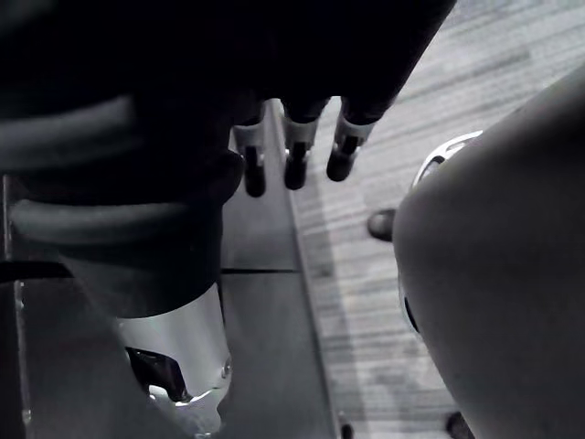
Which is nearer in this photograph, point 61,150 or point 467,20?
point 61,150

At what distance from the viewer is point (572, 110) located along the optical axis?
0.081m

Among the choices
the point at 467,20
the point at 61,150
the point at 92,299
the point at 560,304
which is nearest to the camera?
the point at 61,150

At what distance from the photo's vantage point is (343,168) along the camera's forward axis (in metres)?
0.161

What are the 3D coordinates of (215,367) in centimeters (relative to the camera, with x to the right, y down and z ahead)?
(-2.0, 3.9, 8.0)

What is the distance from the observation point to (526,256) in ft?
0.310

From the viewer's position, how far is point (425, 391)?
0.506m

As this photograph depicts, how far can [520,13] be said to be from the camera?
48.2 cm

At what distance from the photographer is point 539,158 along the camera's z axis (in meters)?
0.090

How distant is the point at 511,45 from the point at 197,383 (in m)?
0.706

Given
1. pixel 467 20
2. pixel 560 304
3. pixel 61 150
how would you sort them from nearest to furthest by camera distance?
pixel 61 150
pixel 560 304
pixel 467 20

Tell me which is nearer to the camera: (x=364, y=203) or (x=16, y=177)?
(x=16, y=177)

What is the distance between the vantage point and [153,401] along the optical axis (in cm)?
7.5

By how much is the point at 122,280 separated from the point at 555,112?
131 mm

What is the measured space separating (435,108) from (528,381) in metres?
0.556

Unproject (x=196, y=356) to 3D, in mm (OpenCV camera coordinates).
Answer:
(-23, 33, 73)

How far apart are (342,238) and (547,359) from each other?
0.492 m

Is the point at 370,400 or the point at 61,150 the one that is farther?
the point at 370,400

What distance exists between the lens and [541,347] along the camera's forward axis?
9.3 centimetres

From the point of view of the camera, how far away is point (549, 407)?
0.306 ft

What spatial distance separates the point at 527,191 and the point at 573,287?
33mm

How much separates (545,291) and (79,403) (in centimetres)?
15.8

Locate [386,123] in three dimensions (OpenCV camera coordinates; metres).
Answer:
(0.208, -0.218, 0.561)
